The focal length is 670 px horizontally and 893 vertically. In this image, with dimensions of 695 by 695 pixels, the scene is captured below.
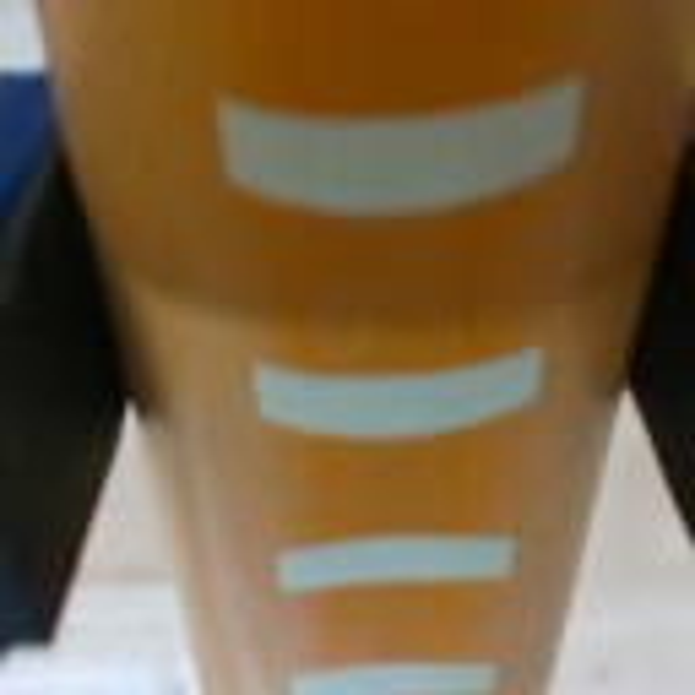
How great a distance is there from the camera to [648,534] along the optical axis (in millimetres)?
152

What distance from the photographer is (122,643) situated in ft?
0.539

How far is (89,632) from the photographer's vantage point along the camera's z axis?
16.2cm

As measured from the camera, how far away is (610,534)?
0.498ft

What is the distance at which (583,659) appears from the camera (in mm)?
172

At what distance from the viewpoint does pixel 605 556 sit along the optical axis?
15.5 cm

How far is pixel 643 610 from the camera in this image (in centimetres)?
16.3

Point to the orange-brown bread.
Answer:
[366, 301]

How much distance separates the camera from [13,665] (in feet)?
0.555
